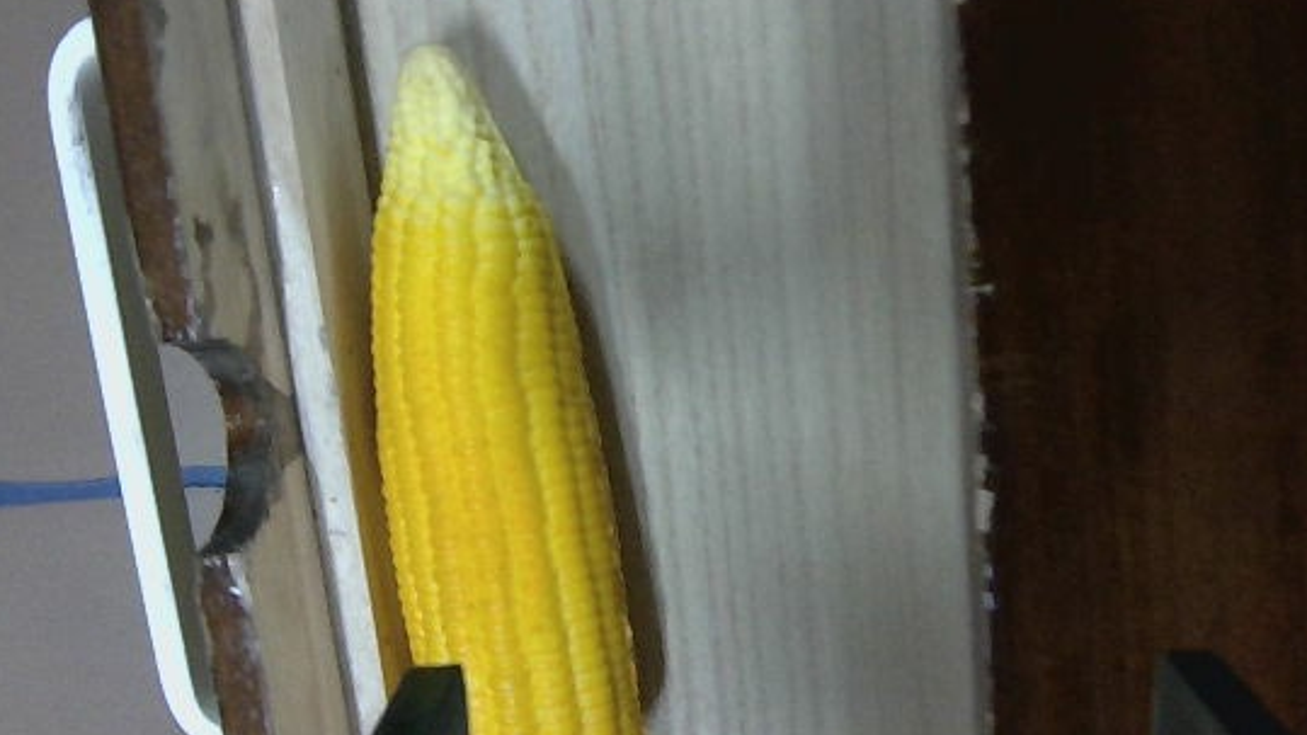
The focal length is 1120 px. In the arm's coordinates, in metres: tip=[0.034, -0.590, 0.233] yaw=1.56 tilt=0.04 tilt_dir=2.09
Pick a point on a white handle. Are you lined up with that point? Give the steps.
White handle: at (122, 331)
Going straight down, the gripper lands at: (752, 464)
Gap right in the image ≈ -0.136 m
Gap up in the image ≈ 0.043 m
Image right, in the arm's axes = (cos(yaw), sin(yaw)) = (cos(1.56), sin(1.56)) = (0.011, 1.000)
Image up, in the arm's axes = (-sin(yaw), cos(yaw)) = (-1.000, 0.011)
Move = gap right × image right + gap up × image up = -0.136 × (0.011, 1.000) + 0.043 × (-1.000, 0.011) = (-0.044, -0.136) m
Goal = tip + move = (0.034, -0.590) + (-0.044, -0.136) = (-0.010, -0.726) m
Distance to move = √((-0.044)² + (-0.136)²) = 0.143 m
Lined up (within 0.02 m)? 0.143 ≥ 0.02, so no
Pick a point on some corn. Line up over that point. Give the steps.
Corn: at (491, 435)
Going straight down, the gripper lands at: (752, 464)
Gap right in the image ≈ -0.059 m
Gap up in the image ≈ 0.017 m
Image right, in the arm's axes = (cos(yaw), sin(yaw)) = (cos(1.56), sin(1.56)) = (0.011, 1.000)
Image up, in the arm's axes = (-sin(yaw), cos(yaw)) = (-1.000, 0.011)
Move = gap right × image right + gap up × image up = -0.059 × (0.011, 1.000) + 0.017 × (-1.000, 0.011) = (-0.018, -0.059) m
Goal = tip + move = (0.034, -0.590) + (-0.018, -0.059) = (0.016, -0.649) m
Distance to move = √((-0.018)² + (-0.059)²) = 0.062 m
Lined up already (within 0.02 m)? 0.062 ≥ 0.02, so no
